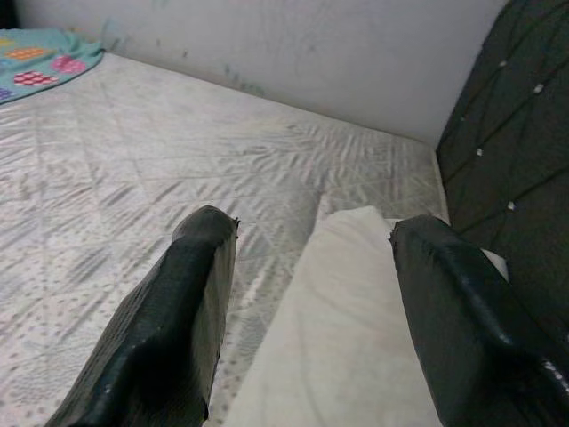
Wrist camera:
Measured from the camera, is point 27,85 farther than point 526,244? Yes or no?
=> Yes.
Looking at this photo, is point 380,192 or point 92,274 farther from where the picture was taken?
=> Point 380,192.
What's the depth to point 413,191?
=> 98 cm.
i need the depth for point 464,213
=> 82 cm.
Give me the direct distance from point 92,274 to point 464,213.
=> 75 cm.
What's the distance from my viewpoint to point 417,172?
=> 108 cm.
